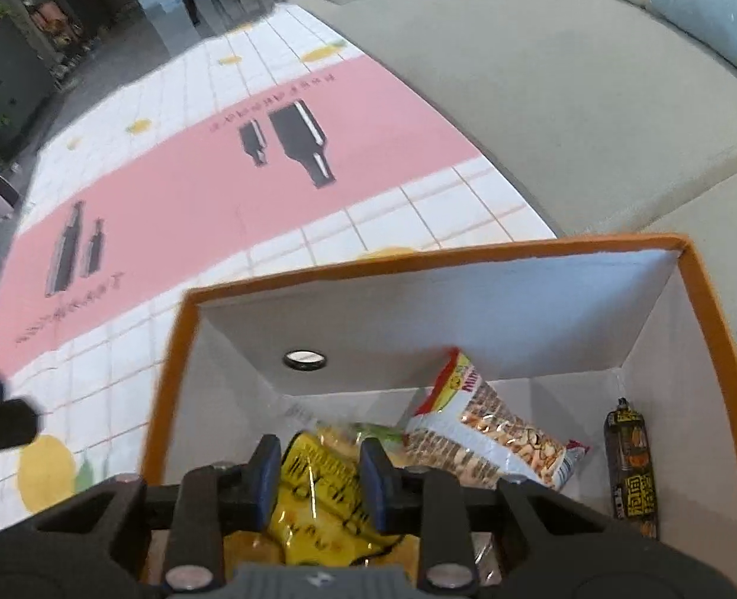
Depth to the spot at column 508, row 402, please. Use cm. Use a full sentence. The distance from the camera to the spot at column 508, row 402 is 23.1 cm.
Now determine: the spot at column 222, row 38 or the spot at column 595, row 368, which is farther from the camera? Use a full sentence. Comparing the spot at column 222, row 38 with the spot at column 595, row 368, the object at greater depth is the spot at column 222, row 38.
closer to camera: the spot at column 214, row 253 or the spot at column 690, row 382? Use a full sentence. From the camera's viewpoint, the closer of the spot at column 214, row 253 and the spot at column 690, row 382 is the spot at column 690, row 382.
Could you estimate how far the spot at column 11, row 82 is from the camera (cm)? Use a full sentence. Looking through the camera, the spot at column 11, row 82 is about 207.8 cm away.
What's the spatial distance between the spot at column 11, row 82 and the spot at column 222, row 38 (cm)? Use a full sentence. A string stretched from the spot at column 11, row 82 to the spot at column 222, row 38 would measure 276.3 cm.
distance from camera to the spot at column 258, row 184 (cm)? Use a full sentence. Seen from the camera, the spot at column 258, row 184 lies at a depth of 40.2 cm.
